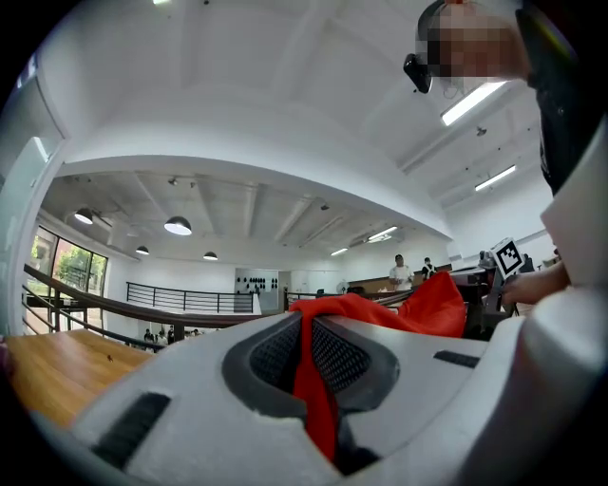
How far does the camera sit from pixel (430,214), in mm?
2968 millimetres
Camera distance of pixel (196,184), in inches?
122.1 inches
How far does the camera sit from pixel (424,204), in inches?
115.9 inches
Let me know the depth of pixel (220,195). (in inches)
149.9 inches
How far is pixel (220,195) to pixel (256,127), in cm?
308.1 centimetres
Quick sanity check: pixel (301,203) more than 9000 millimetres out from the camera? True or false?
False
